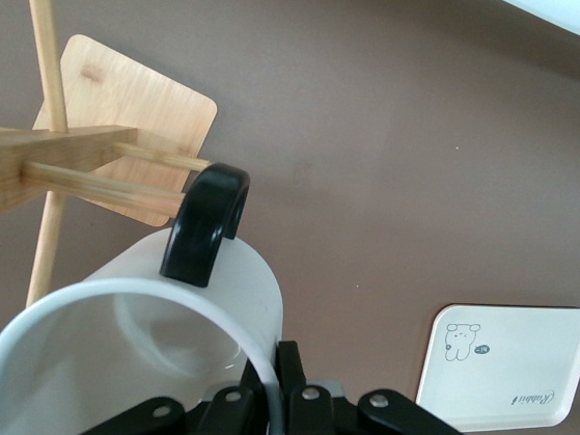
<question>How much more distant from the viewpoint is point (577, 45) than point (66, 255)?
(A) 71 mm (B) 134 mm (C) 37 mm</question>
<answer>A</answer>
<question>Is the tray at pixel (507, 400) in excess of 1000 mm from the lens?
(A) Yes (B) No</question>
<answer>B</answer>
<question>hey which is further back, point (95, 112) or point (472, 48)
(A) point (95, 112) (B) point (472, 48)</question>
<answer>B</answer>
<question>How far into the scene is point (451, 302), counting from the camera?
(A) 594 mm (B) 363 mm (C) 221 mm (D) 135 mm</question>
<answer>A</answer>
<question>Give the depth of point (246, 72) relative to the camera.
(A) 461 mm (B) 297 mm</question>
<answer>A</answer>
